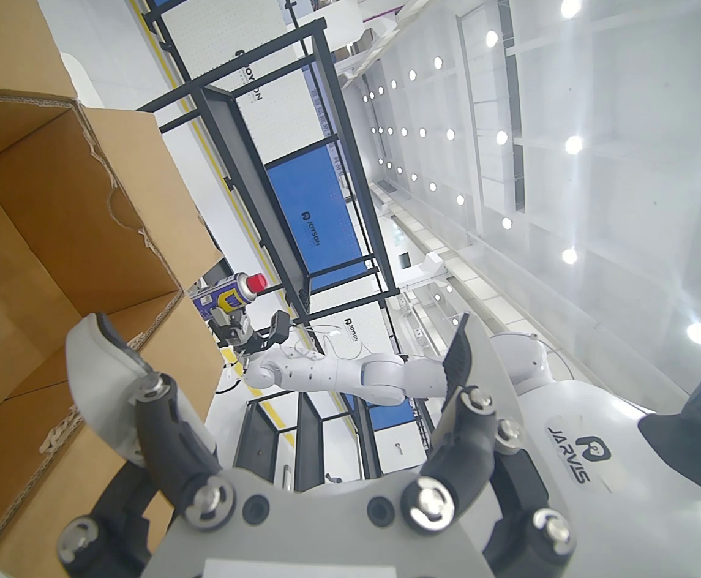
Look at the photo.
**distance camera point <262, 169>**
1.12 m

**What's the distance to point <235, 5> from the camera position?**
2.20 m

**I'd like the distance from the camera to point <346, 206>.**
3.07 m

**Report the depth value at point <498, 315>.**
5.72 m

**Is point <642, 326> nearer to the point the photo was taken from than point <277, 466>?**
No

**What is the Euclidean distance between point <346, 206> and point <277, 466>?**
2.42 m

